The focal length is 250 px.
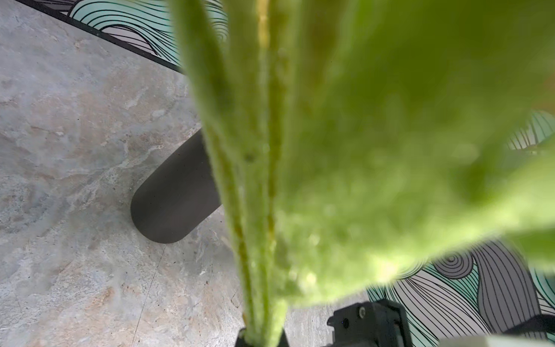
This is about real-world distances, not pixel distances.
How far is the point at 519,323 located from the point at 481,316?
0.07m

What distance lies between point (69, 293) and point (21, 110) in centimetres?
23.7

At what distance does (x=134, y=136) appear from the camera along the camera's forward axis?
0.42m

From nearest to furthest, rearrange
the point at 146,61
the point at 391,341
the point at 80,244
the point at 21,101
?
1. the point at 391,341
2. the point at 80,244
3. the point at 21,101
4. the point at 146,61

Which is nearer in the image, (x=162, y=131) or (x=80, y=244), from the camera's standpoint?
(x=80, y=244)

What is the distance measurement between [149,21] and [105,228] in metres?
0.40

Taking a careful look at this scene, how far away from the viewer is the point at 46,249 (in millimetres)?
275

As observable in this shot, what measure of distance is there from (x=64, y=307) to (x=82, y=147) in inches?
8.07

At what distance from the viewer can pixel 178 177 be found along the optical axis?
29.3 cm

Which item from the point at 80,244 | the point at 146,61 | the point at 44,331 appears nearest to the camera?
the point at 44,331

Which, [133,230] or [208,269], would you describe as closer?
[133,230]

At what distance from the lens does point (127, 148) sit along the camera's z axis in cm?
40.4

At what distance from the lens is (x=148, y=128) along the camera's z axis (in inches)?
17.72

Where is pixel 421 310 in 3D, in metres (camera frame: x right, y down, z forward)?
(0.406, 0.365, 0.719)

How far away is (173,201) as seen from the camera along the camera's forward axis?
311 mm

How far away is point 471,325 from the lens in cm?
64.4

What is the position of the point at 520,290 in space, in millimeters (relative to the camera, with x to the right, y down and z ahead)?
(559, 254, 601)

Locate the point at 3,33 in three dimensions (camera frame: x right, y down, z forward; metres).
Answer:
(-0.391, -0.187, 0.350)

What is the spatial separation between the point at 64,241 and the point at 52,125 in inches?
6.25

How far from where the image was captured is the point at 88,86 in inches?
15.94

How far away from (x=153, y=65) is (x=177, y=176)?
0.35 m

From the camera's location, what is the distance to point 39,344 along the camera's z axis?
236 millimetres
